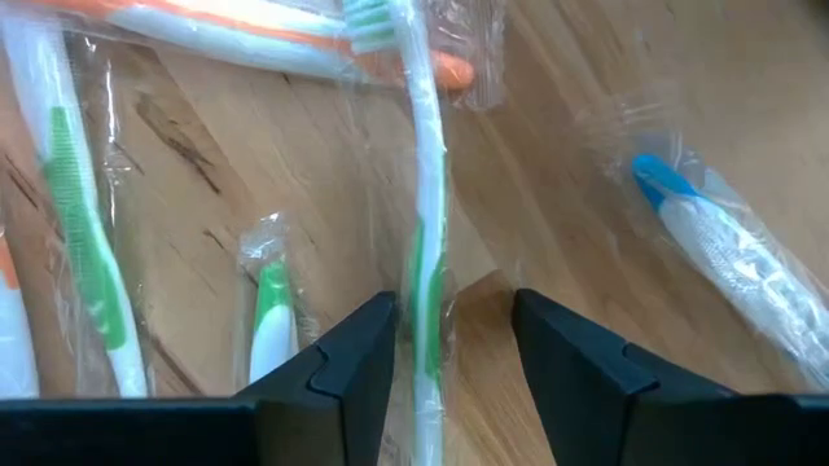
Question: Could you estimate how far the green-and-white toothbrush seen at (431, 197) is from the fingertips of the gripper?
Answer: 0.030 m.

